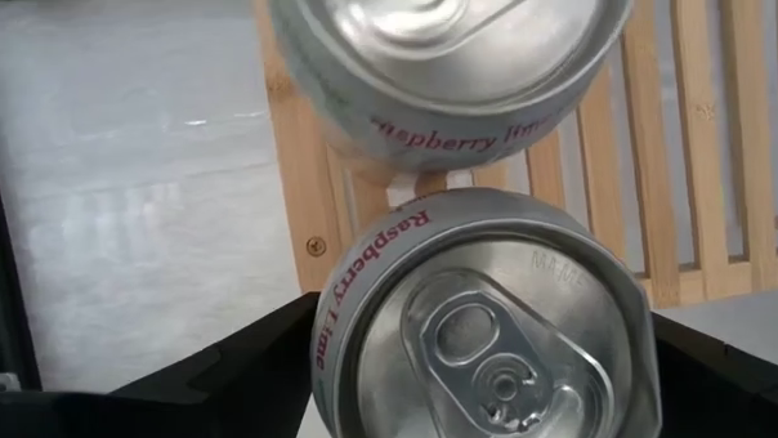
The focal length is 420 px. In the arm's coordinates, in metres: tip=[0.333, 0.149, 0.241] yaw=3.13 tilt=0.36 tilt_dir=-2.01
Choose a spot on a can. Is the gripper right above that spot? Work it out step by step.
Can: at (483, 362)
Going straight down, the gripper lands at: (450, 308)
Error right in the image ≈ -0.004 m
Error up in the image ≈ -0.001 m
Image right, in the arm's axes = (cos(yaw), sin(yaw)) = (cos(3.13), sin(3.13)) = (-1.000, 0.012)
Image up, in the arm's axes = (-sin(yaw), cos(yaw)) = (-0.012, -1.000)
Move = error right × image right + error up × image up = -0.004 × (-1.000, 0.012) + (-0.001) × (-0.012, -1.000) = (0.004, 0.001) m
Goal = tip + move = (0.333, 0.149) + (0.004, 0.001) = (0.337, 0.150) m
Distance to move = √(0.004² + 0.001²) = 0.004 m
Lined up (within 0.02 m)? 0.004 < 0.02, so yes
